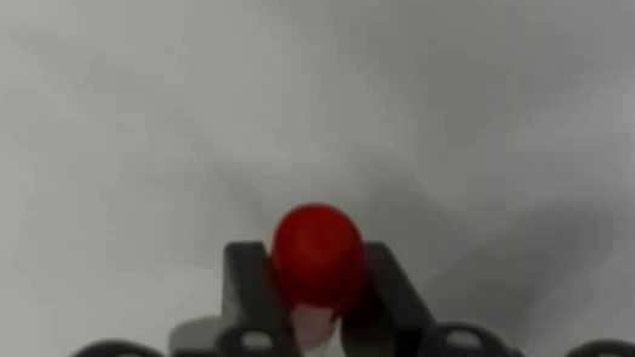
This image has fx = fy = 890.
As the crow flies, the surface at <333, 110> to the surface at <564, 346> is 8.7 cm.
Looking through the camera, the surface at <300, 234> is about 15.9 cm away.
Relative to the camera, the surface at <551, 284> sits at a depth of 24.3 cm.
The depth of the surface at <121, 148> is 23.9 cm.
